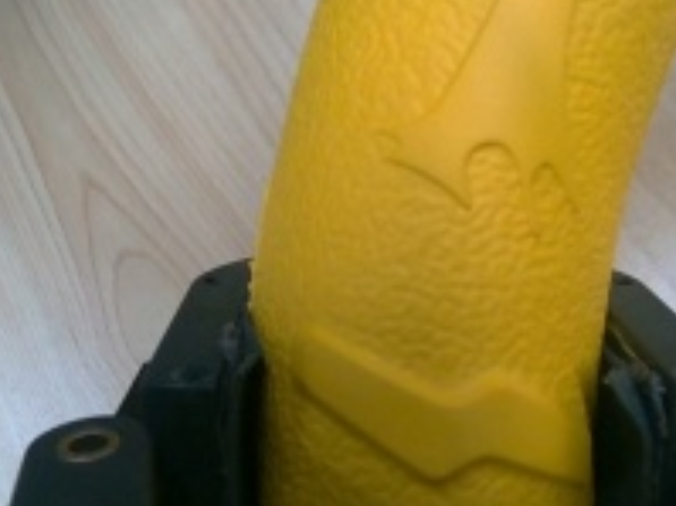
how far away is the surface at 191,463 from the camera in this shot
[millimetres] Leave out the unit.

71

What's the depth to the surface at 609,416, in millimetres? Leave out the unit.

74

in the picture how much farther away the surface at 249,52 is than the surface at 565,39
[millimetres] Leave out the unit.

173

